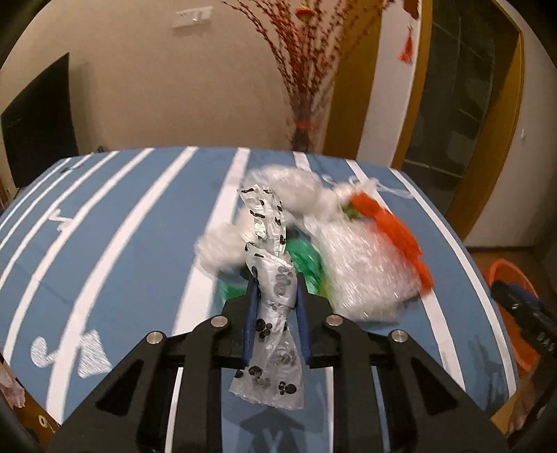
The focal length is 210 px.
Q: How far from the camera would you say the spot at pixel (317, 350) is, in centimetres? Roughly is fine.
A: about 6 centimetres
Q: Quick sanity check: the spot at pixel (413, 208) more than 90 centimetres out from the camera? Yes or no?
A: no
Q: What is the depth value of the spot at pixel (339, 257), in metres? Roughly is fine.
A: about 0.19 metres
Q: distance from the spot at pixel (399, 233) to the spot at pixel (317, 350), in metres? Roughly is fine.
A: about 0.20 metres
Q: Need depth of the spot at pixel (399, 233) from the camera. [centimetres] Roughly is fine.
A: about 21 centimetres
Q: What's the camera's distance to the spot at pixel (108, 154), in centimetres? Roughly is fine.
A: about 45 centimetres
